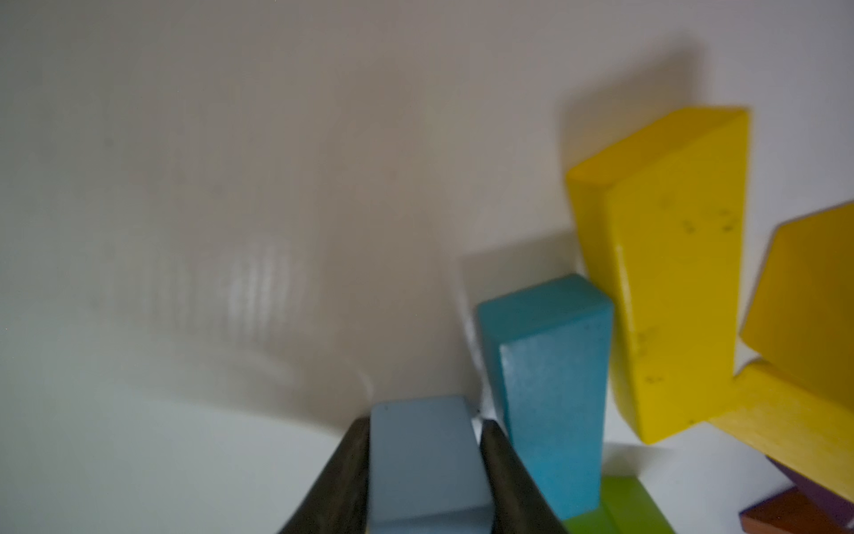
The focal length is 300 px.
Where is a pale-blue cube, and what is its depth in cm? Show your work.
Pixel: (425, 461)
Opposite edges: (369, 464), (484, 464)
Span in pixels = 484 - 369 = 115 px
True span ≈ 2.9 cm
Depth = focal length * true span / span in pixels = 300 * 2.9 / 115 = 7.6 cm
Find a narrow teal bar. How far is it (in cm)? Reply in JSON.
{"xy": [554, 392], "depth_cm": 7.7}
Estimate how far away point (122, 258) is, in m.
0.063
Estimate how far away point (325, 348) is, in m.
0.080
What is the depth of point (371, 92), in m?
0.055
